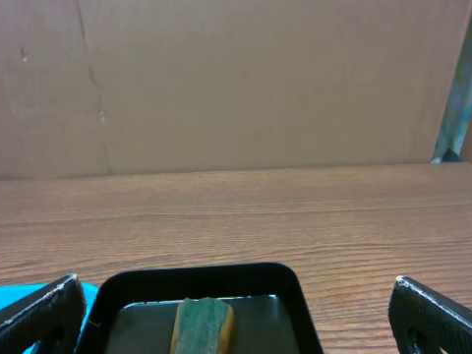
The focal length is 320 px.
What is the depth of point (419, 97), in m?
0.617
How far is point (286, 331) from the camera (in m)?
0.297
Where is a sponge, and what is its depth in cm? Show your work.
Location: (204, 327)
Edge pixels: (175, 325), (233, 325)
Apparent span = 233 - 175 = 58 px
True span ~ 5.1 cm
Distance from the camera = focal length * true span / apparent span = 320 * 5.1 / 58 = 28.1 cm
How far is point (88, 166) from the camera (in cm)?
62.1
